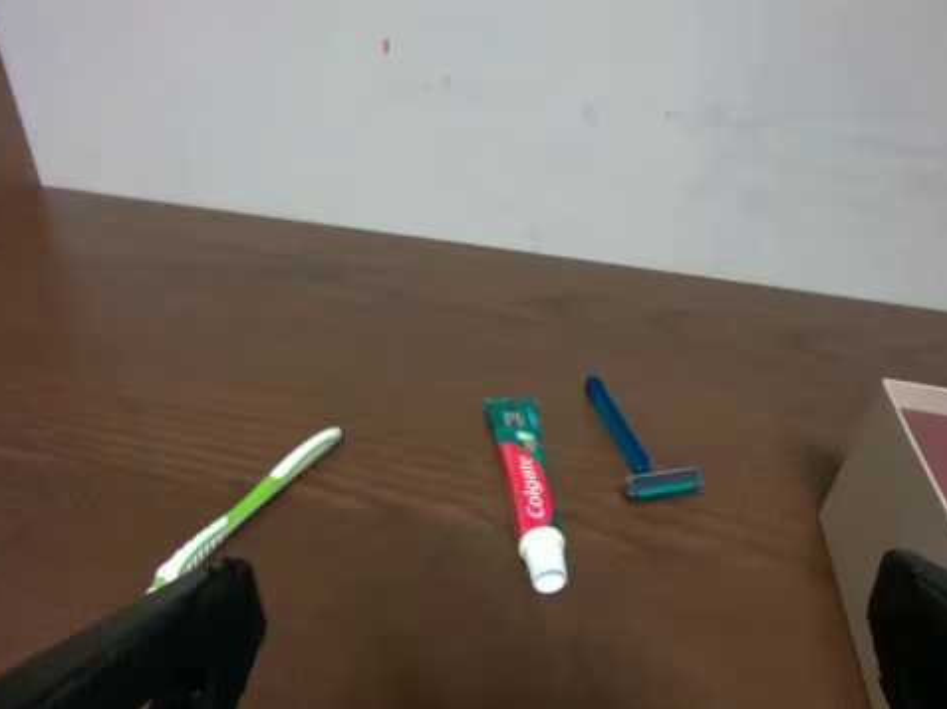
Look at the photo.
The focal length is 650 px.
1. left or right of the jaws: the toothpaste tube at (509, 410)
left
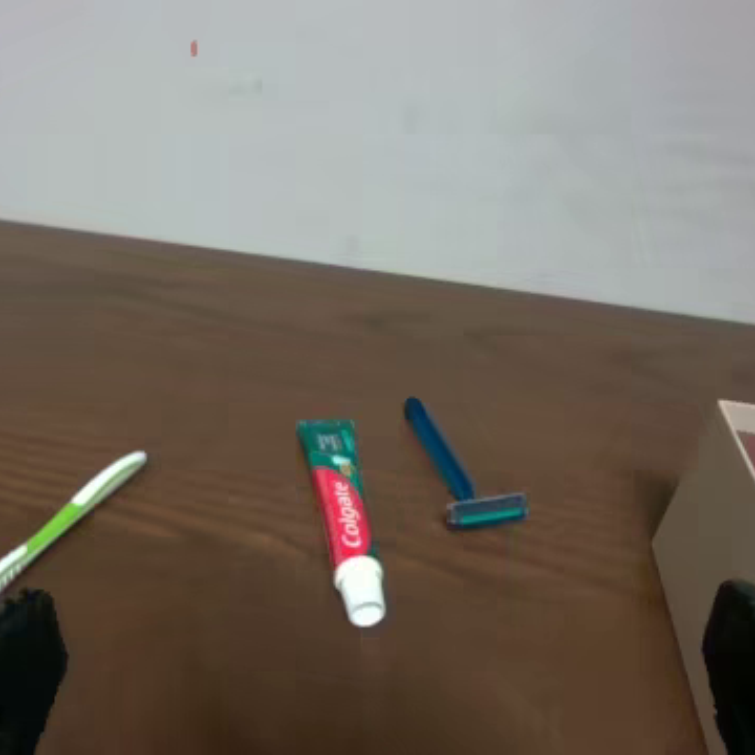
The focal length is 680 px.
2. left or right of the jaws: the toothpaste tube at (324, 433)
left
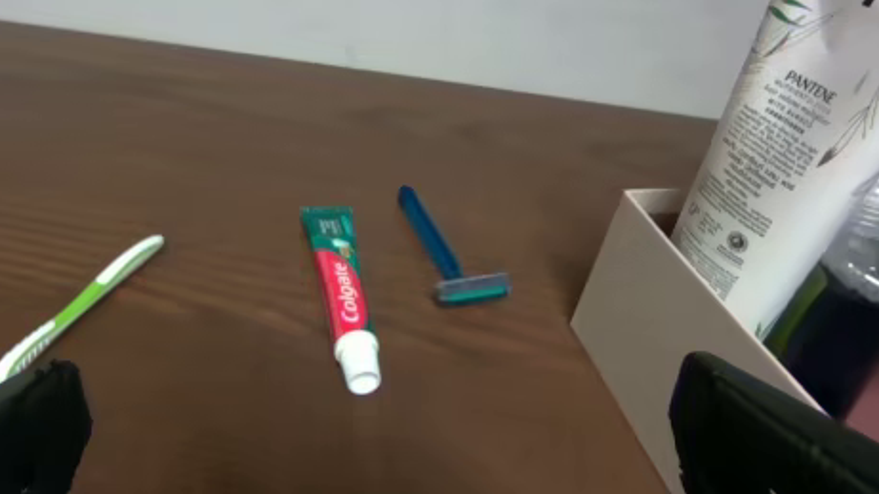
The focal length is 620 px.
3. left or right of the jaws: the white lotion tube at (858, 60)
right
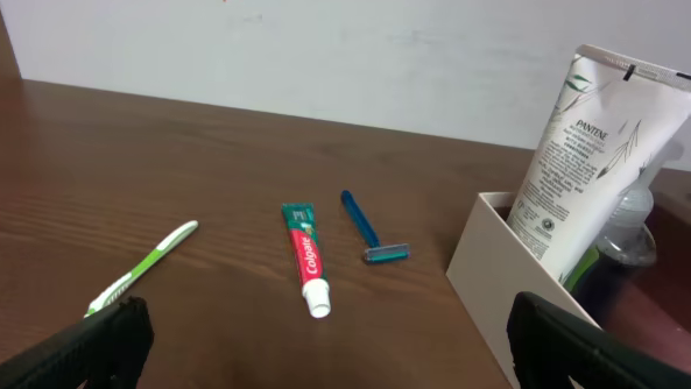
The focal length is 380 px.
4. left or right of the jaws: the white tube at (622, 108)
right
